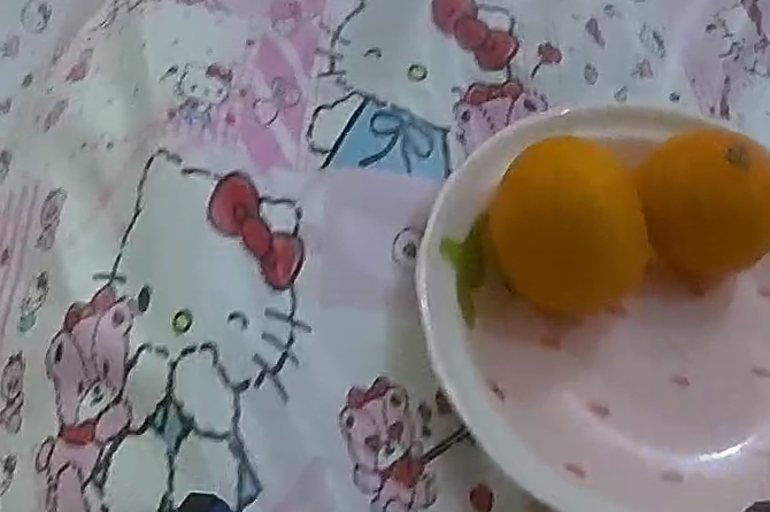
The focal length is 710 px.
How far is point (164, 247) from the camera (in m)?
0.226
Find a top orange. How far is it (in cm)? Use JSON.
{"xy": [710, 189], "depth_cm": 25.3}
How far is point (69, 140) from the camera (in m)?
0.257
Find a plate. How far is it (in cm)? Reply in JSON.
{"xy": [679, 406], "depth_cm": 25.8}
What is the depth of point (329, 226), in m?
0.257
